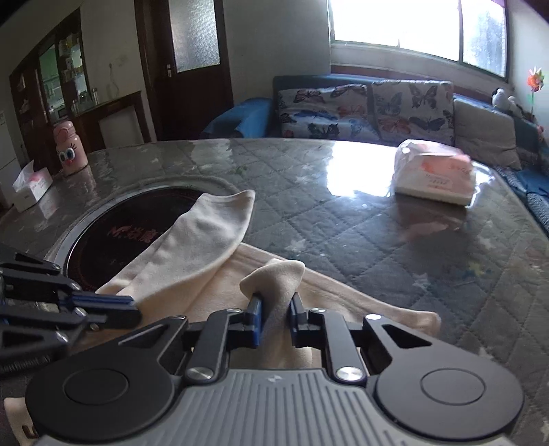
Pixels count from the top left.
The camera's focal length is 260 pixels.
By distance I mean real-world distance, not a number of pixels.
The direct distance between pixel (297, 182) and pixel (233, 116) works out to 107 cm.
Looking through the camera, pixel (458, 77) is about 165 cm away.
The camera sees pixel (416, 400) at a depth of 4 cm.
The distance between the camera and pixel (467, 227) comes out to 26 cm.
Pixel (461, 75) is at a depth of 163 cm.
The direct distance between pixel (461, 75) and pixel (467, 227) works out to 267 cm.
